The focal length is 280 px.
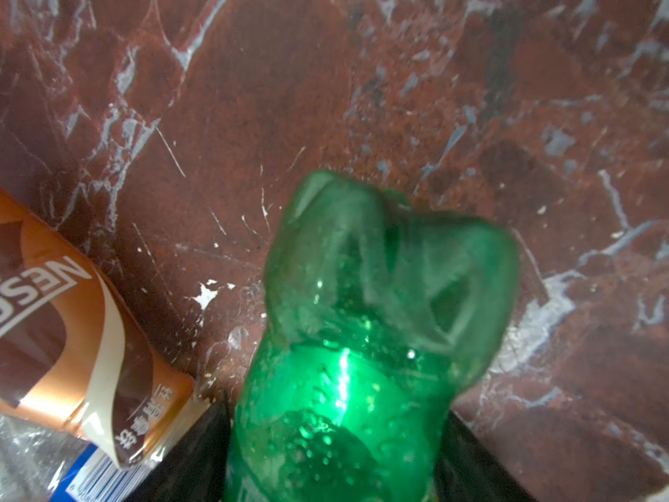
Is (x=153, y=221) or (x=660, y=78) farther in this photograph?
(x=153, y=221)

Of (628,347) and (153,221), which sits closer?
(628,347)

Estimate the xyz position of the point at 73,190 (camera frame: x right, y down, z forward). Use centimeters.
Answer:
(-12.3, -2.7, 12.8)

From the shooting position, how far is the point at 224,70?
10.6 centimetres

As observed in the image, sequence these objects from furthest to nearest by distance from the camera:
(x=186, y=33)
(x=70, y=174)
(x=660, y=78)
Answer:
(x=70, y=174) > (x=186, y=33) > (x=660, y=78)

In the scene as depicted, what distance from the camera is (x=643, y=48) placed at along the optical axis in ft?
0.278

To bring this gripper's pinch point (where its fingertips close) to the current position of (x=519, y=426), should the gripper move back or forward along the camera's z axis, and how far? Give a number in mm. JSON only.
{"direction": "forward", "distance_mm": 19}

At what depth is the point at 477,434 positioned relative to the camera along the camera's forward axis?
0.117 metres

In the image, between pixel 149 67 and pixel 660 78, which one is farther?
pixel 149 67

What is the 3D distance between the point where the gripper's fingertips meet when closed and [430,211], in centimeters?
7.6

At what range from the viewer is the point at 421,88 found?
3.78 inches

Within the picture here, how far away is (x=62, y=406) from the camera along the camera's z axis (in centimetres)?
9.6

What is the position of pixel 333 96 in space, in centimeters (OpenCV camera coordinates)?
(-0.1, -5.1, 10.1)

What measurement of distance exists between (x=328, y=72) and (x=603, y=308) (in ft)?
0.397

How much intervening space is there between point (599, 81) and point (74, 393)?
19.6cm

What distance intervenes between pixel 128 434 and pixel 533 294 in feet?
0.513

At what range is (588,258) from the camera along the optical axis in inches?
3.83

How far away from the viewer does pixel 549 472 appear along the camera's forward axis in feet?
0.375

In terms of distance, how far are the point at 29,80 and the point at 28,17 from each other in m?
0.023

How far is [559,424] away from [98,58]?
0.747 feet

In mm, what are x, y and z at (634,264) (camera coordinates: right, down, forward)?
(97, 4, 95)

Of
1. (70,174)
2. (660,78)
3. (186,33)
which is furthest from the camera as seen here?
(70,174)

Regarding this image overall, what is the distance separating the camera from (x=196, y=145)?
0.113m

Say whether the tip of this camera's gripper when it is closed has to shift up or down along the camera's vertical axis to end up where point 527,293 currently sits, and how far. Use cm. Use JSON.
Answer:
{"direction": "up", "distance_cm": 3.7}

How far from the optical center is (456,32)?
0.091 m

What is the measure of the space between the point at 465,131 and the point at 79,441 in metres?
0.191

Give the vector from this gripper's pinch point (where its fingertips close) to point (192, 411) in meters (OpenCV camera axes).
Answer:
(-0.056, 0.013, 0.024)
